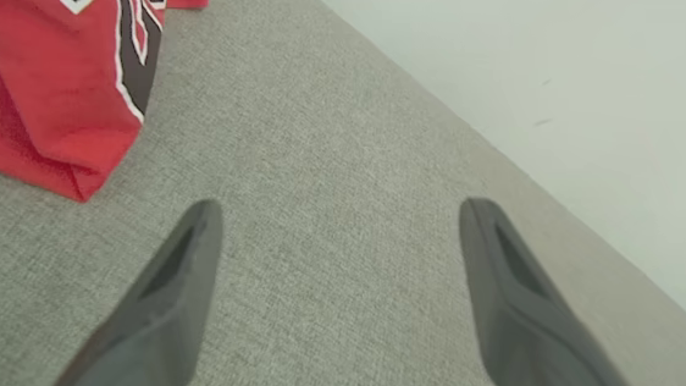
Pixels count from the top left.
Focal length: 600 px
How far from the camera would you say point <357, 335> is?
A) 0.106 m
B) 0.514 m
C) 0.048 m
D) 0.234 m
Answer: D
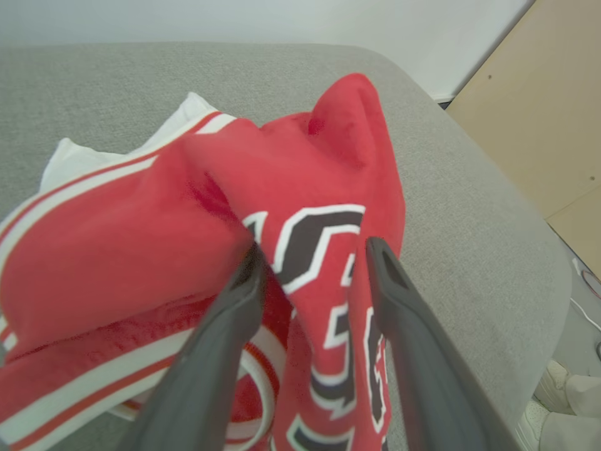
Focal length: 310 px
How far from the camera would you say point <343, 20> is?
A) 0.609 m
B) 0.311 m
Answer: A
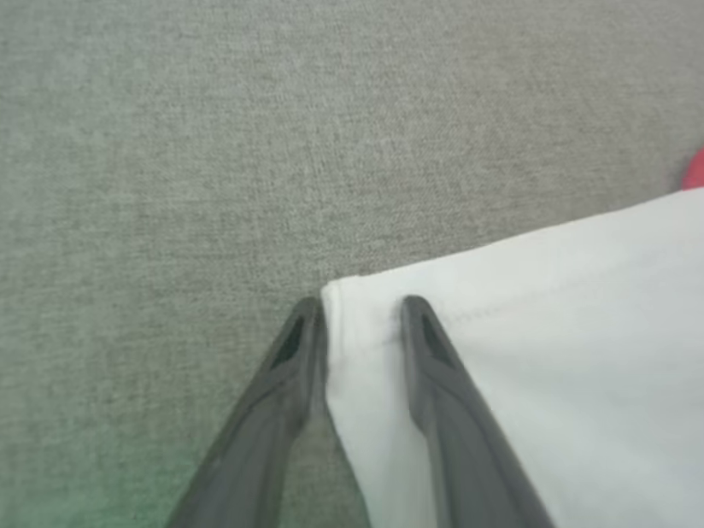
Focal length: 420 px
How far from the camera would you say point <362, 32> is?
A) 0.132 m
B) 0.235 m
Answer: A
